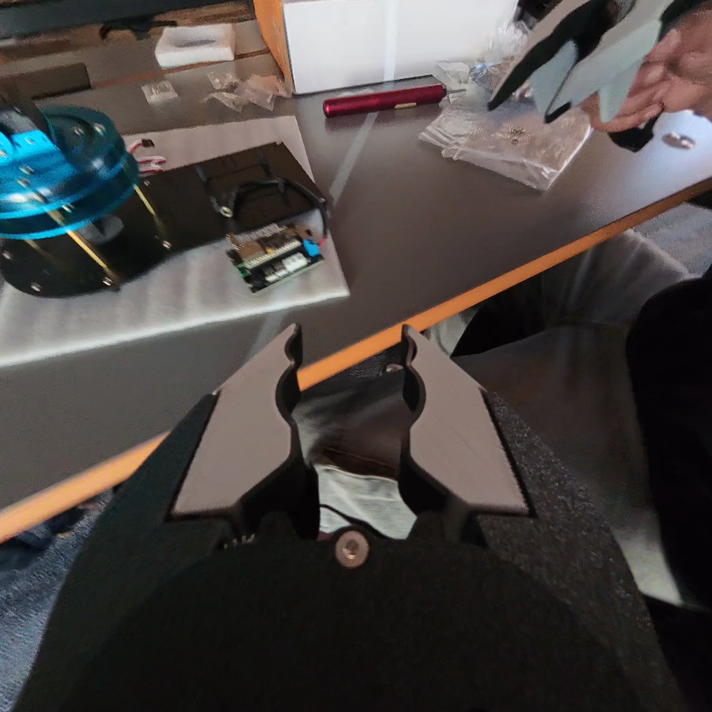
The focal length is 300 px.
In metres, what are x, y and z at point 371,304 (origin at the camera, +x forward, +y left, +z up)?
(0.248, -0.013, 0.043)

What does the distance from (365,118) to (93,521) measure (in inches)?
44.05

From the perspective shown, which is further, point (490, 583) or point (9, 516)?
point (9, 516)

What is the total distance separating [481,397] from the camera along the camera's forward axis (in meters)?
0.09

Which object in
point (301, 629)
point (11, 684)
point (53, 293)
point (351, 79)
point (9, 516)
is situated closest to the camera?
point (301, 629)

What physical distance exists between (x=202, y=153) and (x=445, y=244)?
304 millimetres

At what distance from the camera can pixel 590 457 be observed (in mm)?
287

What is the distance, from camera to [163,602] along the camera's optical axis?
4.5 cm

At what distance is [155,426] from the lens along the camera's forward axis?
0.655 feet

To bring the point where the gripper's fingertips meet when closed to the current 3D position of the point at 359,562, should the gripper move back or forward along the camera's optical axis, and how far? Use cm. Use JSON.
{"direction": "back", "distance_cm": 10.1}

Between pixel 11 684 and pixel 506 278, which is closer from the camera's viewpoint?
pixel 506 278

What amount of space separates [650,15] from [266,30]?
55.2cm

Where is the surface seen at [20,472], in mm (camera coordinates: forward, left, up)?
(186, 209, -73)

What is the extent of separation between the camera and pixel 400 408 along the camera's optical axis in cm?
31.7

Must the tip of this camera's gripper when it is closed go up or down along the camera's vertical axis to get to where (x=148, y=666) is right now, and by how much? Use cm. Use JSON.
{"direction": "down", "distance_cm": 5.6}

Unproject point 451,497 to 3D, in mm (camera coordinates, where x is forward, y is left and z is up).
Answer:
(64, -21, -30)

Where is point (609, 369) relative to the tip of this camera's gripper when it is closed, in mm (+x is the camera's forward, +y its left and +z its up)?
(185, -286, -30)

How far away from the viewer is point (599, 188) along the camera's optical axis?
1.050 feet

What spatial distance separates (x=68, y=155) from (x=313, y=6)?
1.151 feet

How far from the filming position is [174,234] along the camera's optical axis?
271mm

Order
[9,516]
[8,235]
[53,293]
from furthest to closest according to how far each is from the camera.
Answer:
[53,293] → [8,235] → [9,516]

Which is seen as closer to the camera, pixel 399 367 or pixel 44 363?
pixel 44 363

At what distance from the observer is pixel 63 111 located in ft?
0.78

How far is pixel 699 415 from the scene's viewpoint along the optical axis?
0.24 meters

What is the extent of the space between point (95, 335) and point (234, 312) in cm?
10.4

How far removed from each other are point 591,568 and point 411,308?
20.7cm

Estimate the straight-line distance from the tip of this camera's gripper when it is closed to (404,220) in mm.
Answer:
195
